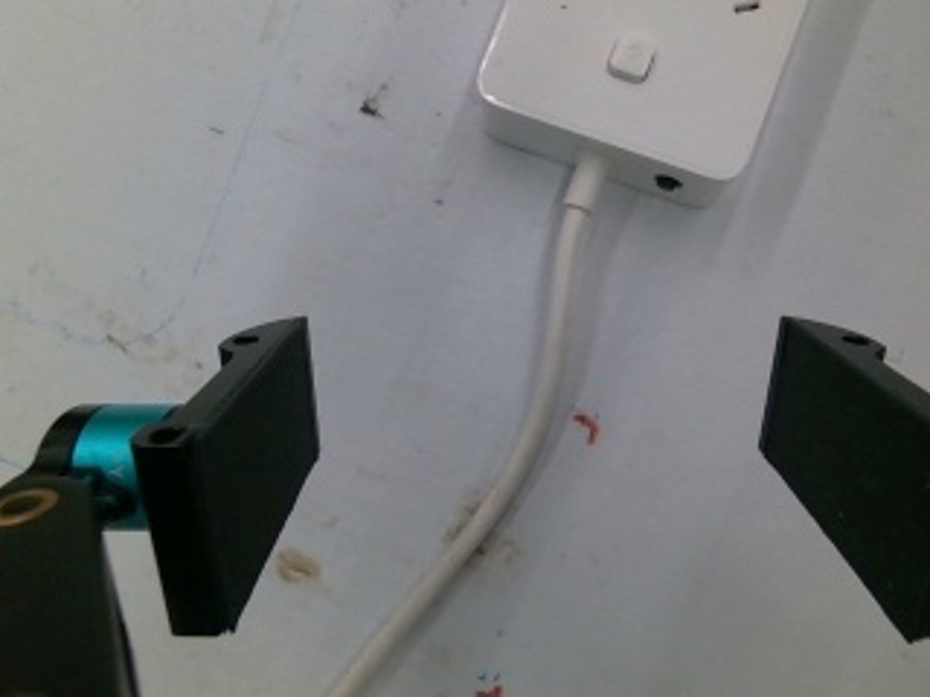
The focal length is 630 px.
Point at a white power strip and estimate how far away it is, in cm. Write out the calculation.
Location: (632, 79)
Endpoints: (486, 103), (768, 103)
Size in pixels = 768 - 486 = 282 px
Real size ≈ 8.4 cm
Depth = focal length × real size / size in pixels = 630 × 8.4 / 282 = 18.8 cm
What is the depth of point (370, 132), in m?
0.226
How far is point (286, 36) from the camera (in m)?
0.231
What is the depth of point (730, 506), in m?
0.208
